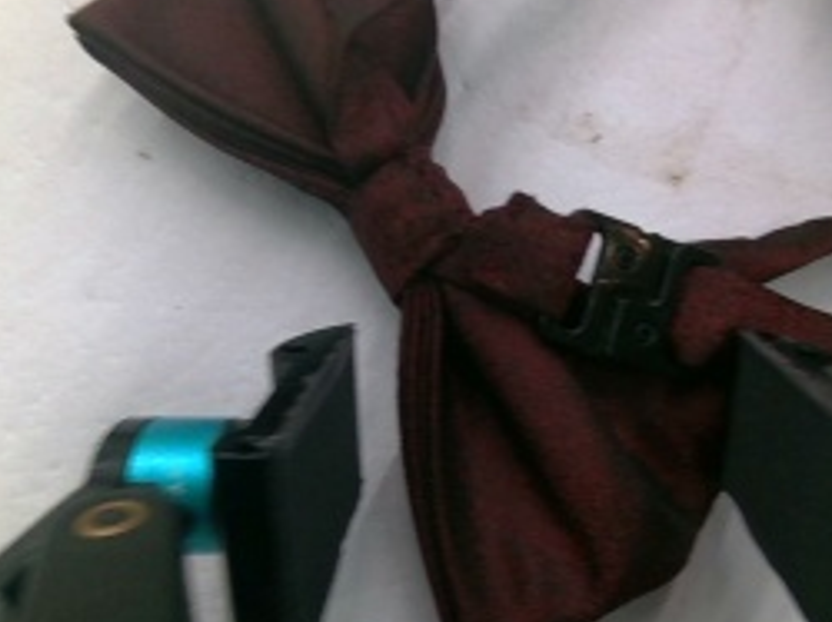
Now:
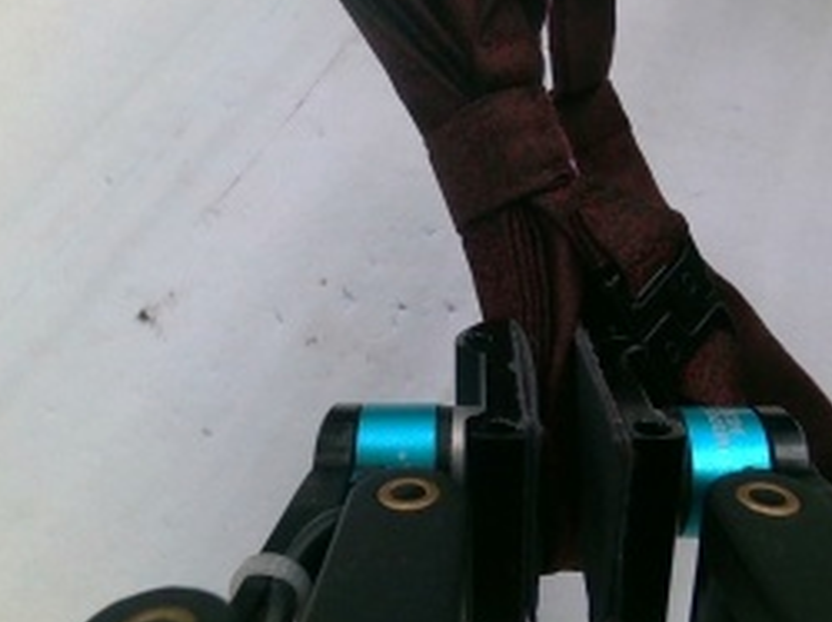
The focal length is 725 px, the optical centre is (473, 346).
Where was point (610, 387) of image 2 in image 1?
on the gripper
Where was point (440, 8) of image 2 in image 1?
moved
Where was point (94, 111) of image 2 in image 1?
out of view
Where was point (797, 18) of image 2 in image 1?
out of view
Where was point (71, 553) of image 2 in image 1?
out of view
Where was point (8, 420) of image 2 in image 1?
out of view
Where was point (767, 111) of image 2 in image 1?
out of view
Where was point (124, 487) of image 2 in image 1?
[24, 235]
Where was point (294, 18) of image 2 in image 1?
out of view
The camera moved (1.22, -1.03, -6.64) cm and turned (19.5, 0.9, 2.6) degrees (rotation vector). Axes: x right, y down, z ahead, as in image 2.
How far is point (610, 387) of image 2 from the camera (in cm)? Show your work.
In image 1: it moves with the camera, so can't triangulate
Depth by eye: about 8.2 cm
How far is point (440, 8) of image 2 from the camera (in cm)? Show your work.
In image 1: it moved, so can't triangulate
Depth by eye: about 9.2 cm
